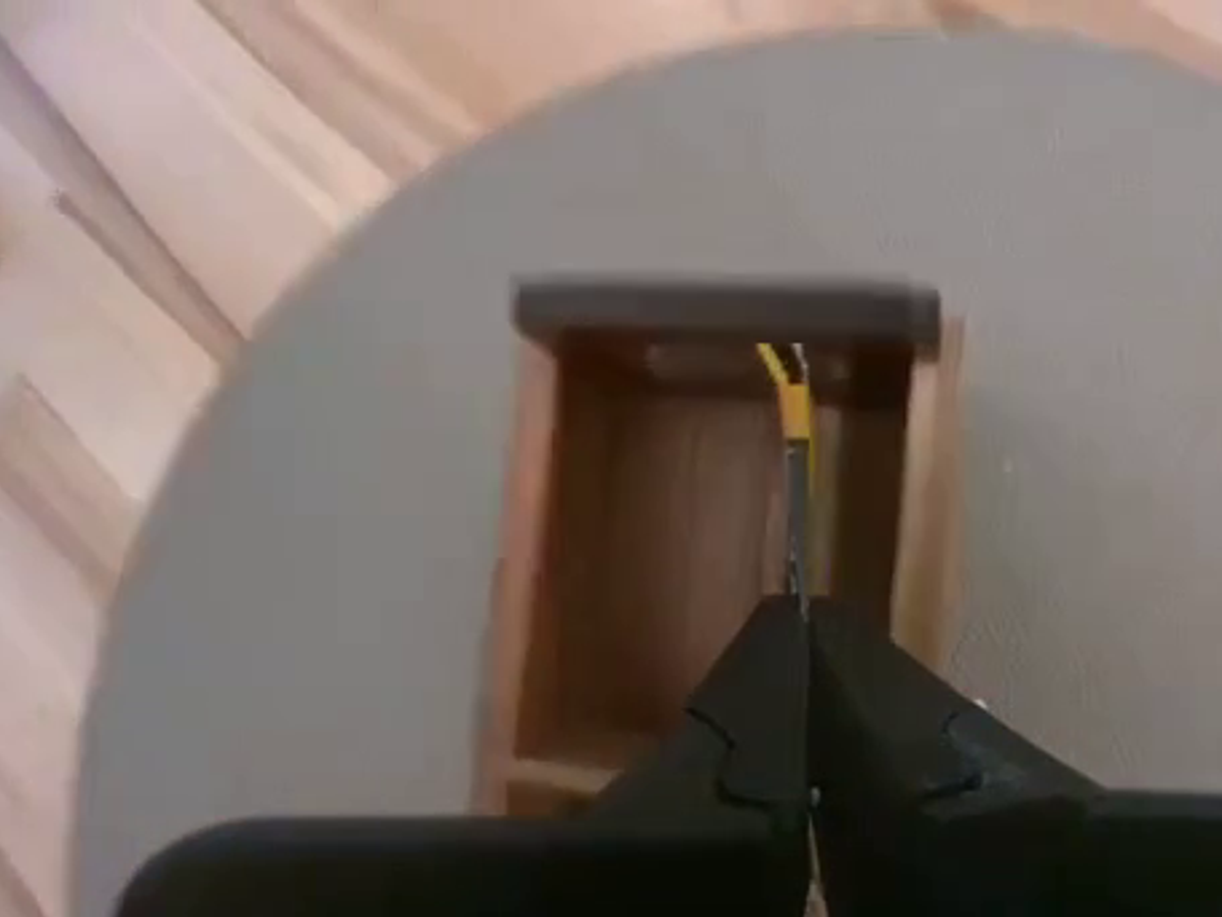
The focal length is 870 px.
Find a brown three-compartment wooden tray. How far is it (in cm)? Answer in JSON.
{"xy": [644, 492], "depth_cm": 18.2}
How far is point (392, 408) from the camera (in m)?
0.218
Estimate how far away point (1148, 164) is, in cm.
18.5
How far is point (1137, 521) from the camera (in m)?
0.178
